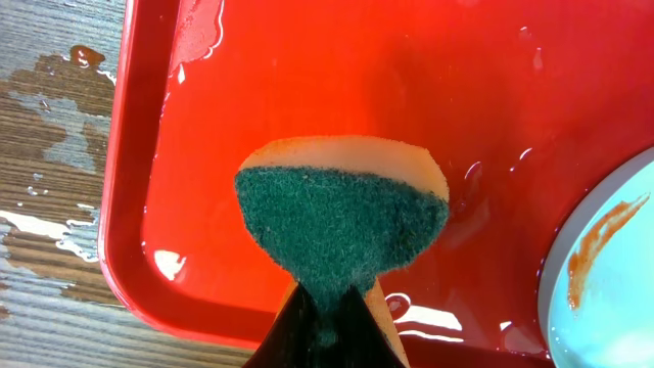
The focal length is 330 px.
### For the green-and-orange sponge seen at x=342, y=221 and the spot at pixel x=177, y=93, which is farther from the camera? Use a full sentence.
Comparing how far the green-and-orange sponge seen at x=342, y=221 and the spot at pixel x=177, y=93 are from the camera, the farther is the spot at pixel x=177, y=93.

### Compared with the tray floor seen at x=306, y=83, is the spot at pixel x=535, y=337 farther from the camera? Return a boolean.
True

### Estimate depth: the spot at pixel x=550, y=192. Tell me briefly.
The spot at pixel x=550, y=192 is at a depth of 0.174m.

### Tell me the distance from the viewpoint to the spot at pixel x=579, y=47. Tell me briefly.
The camera depth at the spot at pixel x=579, y=47 is 0.155m.

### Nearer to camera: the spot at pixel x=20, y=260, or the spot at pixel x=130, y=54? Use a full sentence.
In the comparison between the spot at pixel x=20, y=260 and the spot at pixel x=130, y=54, the closer to the camera is the spot at pixel x=130, y=54.

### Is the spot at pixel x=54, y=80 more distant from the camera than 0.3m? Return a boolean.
False

